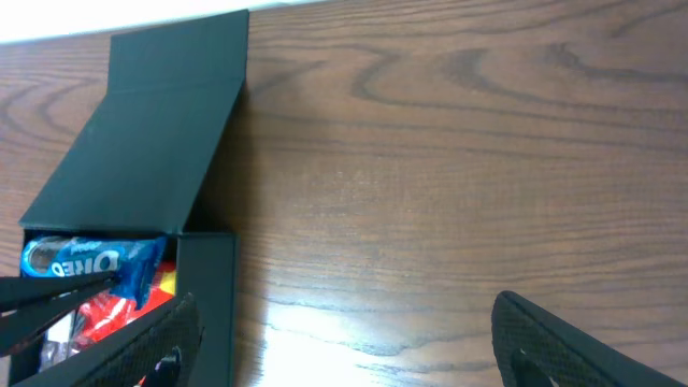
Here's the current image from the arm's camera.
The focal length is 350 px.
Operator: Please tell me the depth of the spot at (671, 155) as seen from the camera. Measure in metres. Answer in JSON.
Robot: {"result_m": 0.255}
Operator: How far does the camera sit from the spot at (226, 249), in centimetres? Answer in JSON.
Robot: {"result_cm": 34.2}
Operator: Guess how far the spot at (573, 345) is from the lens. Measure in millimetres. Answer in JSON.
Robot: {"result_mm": 68}
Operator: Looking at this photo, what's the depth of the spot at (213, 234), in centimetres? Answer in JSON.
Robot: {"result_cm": 31.9}
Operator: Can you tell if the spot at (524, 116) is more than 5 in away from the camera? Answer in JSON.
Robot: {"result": true}
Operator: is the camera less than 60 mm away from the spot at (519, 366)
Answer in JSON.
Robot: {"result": false}
